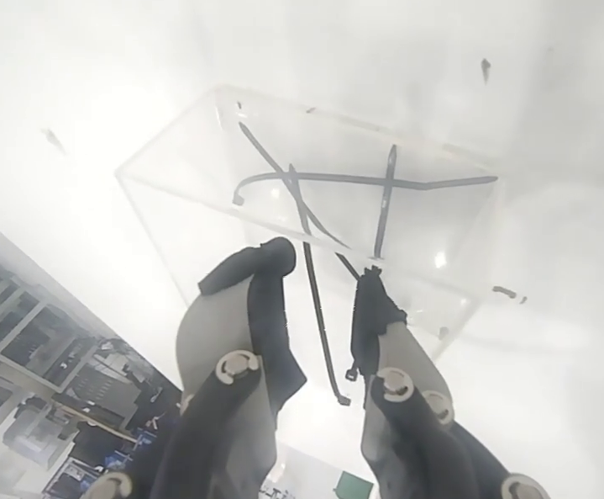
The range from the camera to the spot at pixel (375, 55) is 9.8 cm.
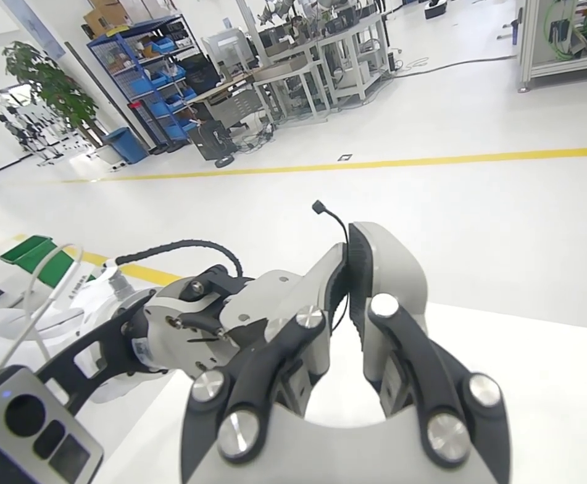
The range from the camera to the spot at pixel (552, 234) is 110.1 cm.
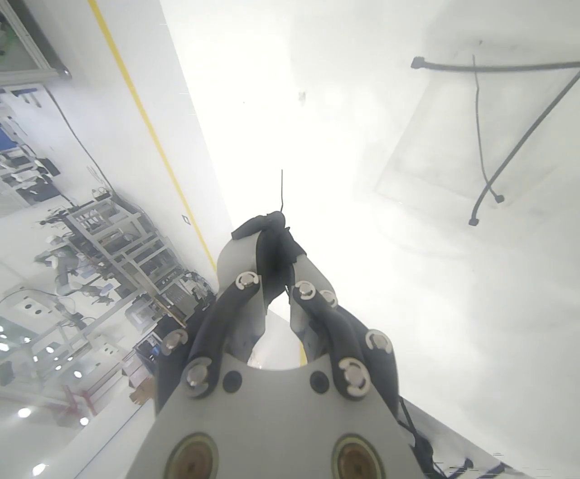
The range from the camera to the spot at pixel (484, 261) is 18.4 cm.
